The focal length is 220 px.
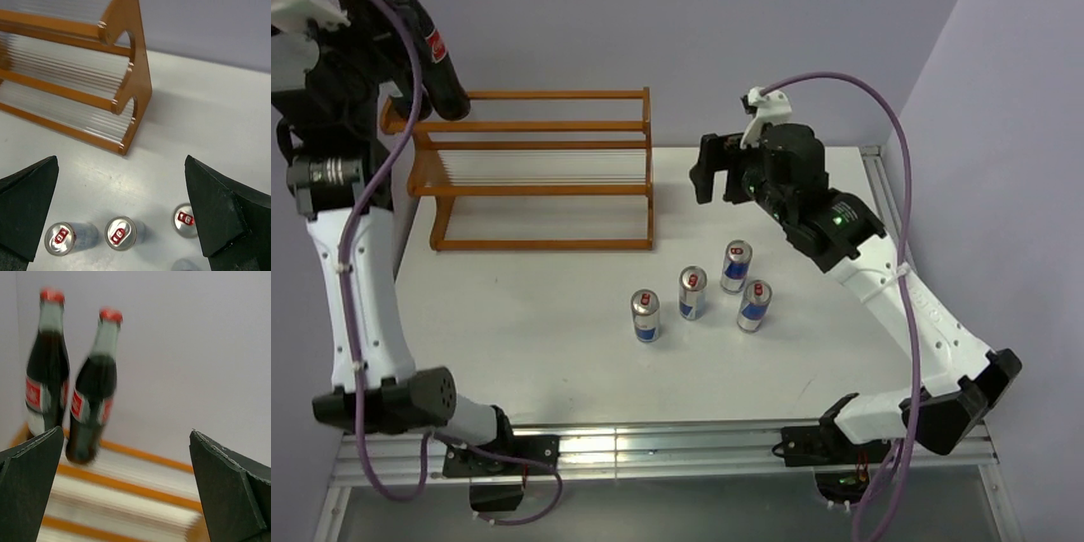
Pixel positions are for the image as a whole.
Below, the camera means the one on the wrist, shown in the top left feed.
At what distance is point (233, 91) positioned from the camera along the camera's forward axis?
1.812 feet

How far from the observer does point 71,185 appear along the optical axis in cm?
52.6

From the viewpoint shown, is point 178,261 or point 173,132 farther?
point 173,132

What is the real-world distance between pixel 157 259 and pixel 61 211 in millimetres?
234

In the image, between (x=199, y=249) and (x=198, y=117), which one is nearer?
(x=199, y=249)

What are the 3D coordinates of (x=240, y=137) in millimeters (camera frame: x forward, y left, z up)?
(507, -238, -4)

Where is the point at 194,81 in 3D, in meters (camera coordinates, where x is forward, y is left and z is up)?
(0.582, -0.154, 0.142)

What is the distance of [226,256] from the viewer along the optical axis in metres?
0.09

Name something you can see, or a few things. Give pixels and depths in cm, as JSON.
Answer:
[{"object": "desk", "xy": [236, 113], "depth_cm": 53.1}]

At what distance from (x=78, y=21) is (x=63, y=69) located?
37.7 cm

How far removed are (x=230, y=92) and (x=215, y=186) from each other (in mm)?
515

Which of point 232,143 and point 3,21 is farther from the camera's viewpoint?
point 232,143

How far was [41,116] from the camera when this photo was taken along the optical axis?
2.017 feet

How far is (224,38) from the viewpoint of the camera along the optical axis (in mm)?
522

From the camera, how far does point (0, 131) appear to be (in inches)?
24.40

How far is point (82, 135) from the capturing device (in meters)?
0.55

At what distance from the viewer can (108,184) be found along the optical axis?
513 mm

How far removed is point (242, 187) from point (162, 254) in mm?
411
